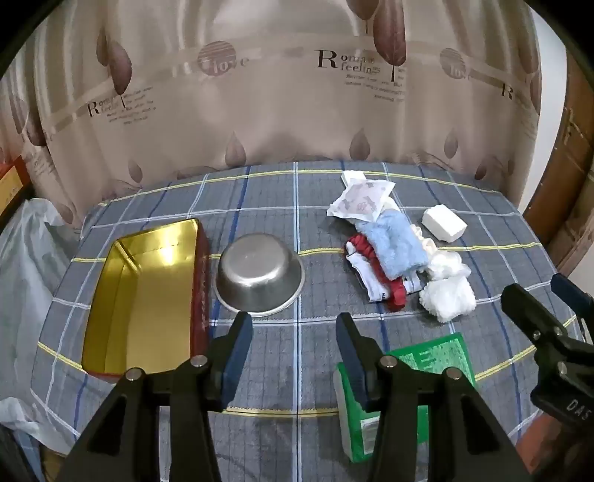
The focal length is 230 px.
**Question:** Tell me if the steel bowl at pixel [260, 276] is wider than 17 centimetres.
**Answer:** nope

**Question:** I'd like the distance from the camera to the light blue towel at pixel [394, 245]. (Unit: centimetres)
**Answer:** Around 26.8 centimetres.

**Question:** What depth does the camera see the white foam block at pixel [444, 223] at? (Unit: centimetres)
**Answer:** Roughly 33.3 centimetres.

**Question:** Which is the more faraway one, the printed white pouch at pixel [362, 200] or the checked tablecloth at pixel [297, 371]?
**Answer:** The printed white pouch is further.

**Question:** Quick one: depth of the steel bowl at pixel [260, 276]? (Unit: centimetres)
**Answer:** 26.4 centimetres or so.

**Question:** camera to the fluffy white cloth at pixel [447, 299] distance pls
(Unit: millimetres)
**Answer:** 229 millimetres.

